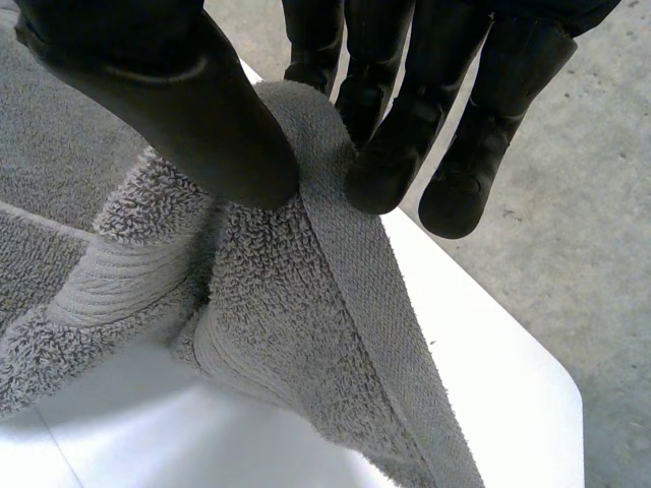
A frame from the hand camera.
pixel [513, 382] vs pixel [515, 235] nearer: Pixel [513, 382]
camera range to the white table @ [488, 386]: 44 centimetres
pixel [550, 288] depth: 55 centimetres
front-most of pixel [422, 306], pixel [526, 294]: Pixel [422, 306]
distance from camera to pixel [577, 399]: 52 centimetres
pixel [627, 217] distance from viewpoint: 49 centimetres
